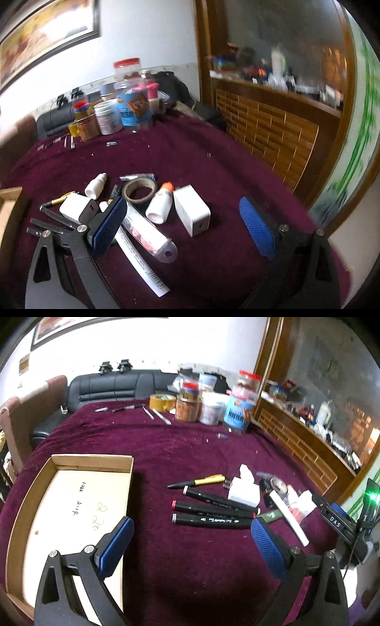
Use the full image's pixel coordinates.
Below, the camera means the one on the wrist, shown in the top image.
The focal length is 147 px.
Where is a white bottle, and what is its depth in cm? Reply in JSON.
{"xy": [159, 206], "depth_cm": 17.0}
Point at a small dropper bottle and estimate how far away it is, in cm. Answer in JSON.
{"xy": [94, 185], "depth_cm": 21.0}
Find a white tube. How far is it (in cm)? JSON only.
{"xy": [139, 259], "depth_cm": 11.9}
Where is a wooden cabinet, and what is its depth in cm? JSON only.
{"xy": [273, 128], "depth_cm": 70.2}
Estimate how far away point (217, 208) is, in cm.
19.0
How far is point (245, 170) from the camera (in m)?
0.227
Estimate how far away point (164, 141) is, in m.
0.356
